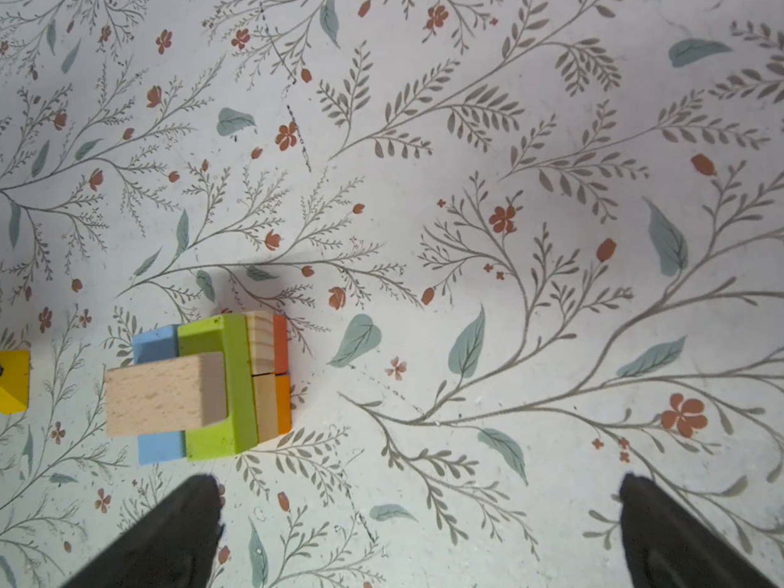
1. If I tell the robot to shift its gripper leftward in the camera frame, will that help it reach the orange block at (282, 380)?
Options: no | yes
yes
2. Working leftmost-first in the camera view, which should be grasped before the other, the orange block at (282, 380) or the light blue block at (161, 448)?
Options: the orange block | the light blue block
the light blue block
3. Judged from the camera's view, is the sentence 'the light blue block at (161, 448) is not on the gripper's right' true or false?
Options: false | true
true
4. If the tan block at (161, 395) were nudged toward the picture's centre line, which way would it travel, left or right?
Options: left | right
right
